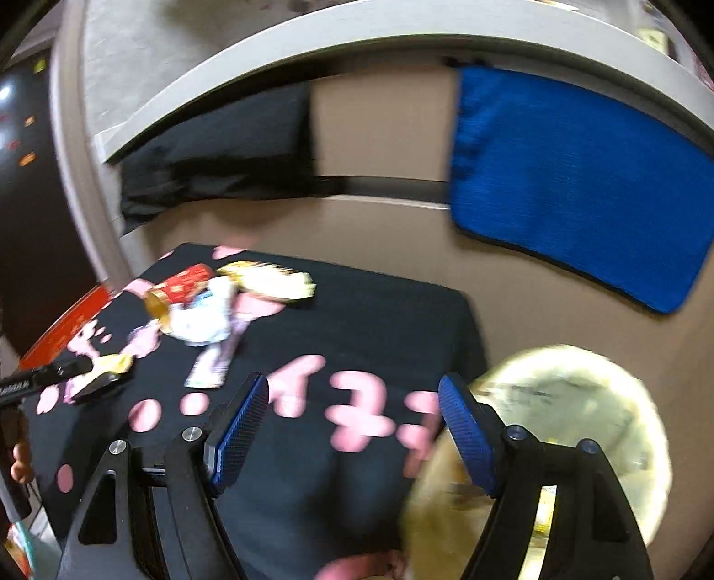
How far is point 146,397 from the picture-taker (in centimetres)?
23.5

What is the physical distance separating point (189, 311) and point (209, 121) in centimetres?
28.3

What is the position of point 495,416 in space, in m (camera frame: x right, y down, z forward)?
(0.047, 0.042, 0.080)

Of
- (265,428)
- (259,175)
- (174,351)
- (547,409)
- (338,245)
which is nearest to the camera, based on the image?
(265,428)

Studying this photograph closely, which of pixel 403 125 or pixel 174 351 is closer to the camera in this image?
pixel 403 125

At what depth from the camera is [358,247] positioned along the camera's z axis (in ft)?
1.228

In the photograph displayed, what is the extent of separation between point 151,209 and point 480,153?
26.31 inches

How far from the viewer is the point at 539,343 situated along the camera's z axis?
1.056 feet

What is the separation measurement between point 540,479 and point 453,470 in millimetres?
139

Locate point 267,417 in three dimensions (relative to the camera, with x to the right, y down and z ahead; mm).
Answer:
(-77, 110, 217)

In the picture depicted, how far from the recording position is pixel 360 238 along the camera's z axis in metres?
0.366

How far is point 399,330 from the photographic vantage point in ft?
0.930

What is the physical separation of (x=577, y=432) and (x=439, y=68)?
413 mm

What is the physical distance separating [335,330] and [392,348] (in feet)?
0.211

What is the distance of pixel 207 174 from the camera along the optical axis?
1.218ft

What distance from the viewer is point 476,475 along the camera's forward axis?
6.5 cm

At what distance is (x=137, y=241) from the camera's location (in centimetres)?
72.7

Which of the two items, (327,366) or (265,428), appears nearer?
(265,428)

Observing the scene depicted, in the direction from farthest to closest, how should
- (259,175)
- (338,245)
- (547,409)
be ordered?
1. (338,245)
2. (259,175)
3. (547,409)

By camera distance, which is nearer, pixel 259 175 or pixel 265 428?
pixel 265 428

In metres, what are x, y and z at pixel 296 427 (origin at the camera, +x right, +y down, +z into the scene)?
(-0.049, 0.113, 0.208)

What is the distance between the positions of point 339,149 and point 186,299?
0.256 metres

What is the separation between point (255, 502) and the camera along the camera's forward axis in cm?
15.6
